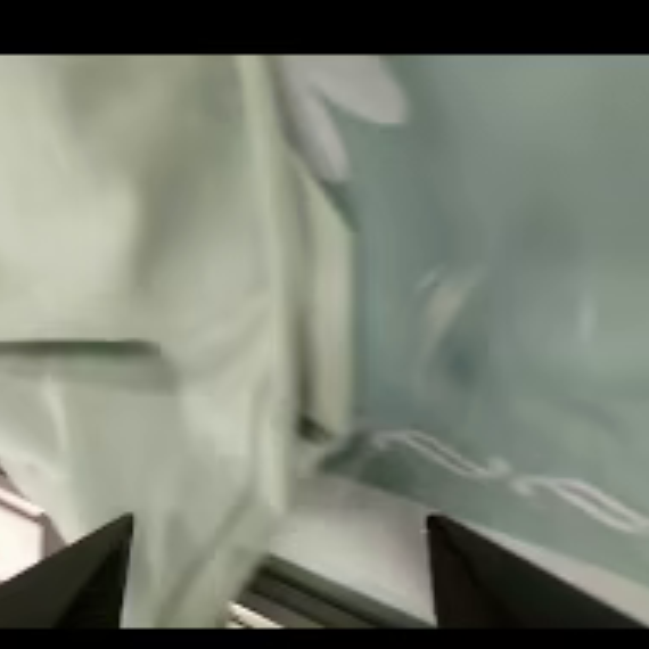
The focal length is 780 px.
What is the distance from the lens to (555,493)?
182 mm

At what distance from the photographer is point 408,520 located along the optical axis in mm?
212

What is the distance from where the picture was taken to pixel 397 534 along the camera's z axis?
0.22 metres

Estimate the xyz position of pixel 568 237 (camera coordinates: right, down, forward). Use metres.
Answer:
(0.044, -0.016, 0.148)

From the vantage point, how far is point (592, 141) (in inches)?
5.40

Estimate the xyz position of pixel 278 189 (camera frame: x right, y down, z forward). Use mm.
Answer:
(-10, -30, 176)

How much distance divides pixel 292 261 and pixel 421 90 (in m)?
0.05

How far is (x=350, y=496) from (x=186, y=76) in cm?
11.9

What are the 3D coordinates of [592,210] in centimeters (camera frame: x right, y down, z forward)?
(4.7, -2.0, 14.3)

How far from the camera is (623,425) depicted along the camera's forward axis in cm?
16.3

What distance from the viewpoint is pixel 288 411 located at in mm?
209

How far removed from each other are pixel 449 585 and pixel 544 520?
0.03 m

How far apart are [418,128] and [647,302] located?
5.3 centimetres

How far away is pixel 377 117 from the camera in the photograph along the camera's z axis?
0.16 m

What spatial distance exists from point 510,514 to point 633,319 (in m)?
0.07

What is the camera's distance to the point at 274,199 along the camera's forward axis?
0.18 meters

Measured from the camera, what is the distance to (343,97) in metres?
0.16
